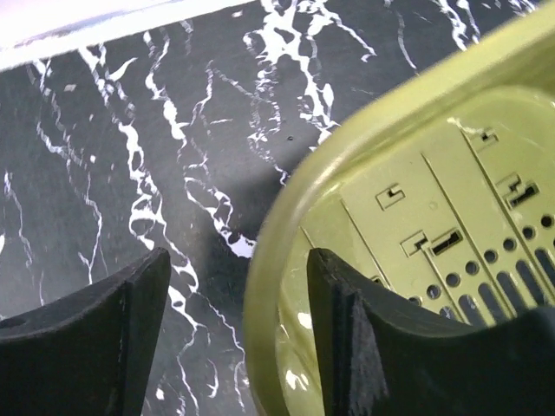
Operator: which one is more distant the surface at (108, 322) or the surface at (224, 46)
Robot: My answer is the surface at (224, 46).
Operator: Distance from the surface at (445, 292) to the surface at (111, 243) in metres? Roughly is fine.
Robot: Looks like 0.24 meters.
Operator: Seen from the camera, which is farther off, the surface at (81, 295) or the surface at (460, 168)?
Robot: Probably the surface at (460, 168).
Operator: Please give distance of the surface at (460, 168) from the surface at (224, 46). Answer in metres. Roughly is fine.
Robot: The distance is about 0.19 meters.
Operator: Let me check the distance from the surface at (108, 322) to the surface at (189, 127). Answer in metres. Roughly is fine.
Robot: That's roughly 0.21 meters.
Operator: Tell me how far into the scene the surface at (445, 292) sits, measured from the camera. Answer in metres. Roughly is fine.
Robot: 0.26 meters, roughly.
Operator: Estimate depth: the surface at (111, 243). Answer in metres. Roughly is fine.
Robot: Looks like 0.26 meters.
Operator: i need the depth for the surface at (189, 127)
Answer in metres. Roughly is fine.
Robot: It's roughly 0.27 meters from the lens.
